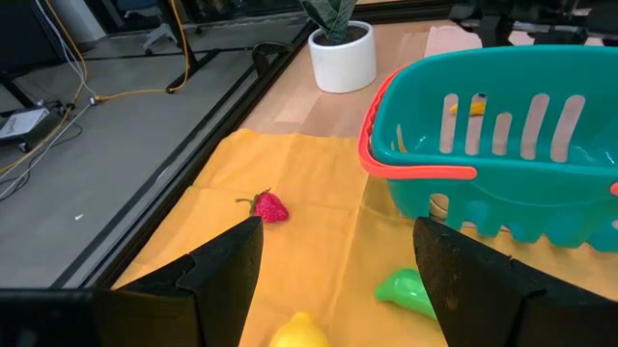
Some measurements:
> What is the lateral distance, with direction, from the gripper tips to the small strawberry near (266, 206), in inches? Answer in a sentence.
To line the gripper up with the small strawberry near (266, 206), it needs to move 2.1 inches left.
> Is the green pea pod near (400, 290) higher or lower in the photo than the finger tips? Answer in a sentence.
The green pea pod near (400, 290) is lower in the photo.
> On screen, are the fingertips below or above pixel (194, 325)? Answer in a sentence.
In the image, the fingertips are above pixel (194, 325).
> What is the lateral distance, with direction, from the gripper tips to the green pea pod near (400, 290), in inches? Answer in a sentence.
To line the gripper up with the green pea pod near (400, 290), it needs to move 2.1 inches right.
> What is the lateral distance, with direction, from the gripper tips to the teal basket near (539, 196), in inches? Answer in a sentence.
To line the gripper up with the teal basket near (539, 196), it needs to move 5.0 inches right.
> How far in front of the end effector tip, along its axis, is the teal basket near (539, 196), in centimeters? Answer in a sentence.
The forward distance from the fingertips along the tool axis to the teal basket near (539, 196) is 7.5 centimeters.
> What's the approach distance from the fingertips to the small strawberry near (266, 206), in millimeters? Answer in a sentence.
The small strawberry near (266, 206) lies ahead of the gripper tips, along the gripper axis, by 181 millimeters.
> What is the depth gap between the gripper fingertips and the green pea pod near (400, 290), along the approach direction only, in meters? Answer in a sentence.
The forward offset of the green pea pod near (400, 290) from the gripper's fingertips along the approach axis is 0.084 meters.
